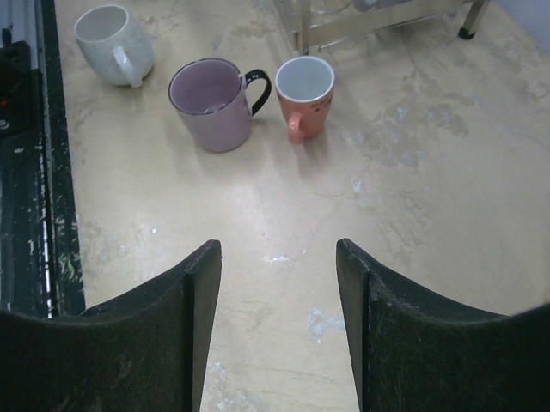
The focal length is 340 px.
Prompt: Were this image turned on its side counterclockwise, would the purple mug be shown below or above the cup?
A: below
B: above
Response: B

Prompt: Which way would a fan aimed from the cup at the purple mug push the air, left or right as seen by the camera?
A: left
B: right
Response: B

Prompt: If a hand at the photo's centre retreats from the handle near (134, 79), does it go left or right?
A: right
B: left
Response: A

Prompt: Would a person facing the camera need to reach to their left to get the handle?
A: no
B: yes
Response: A

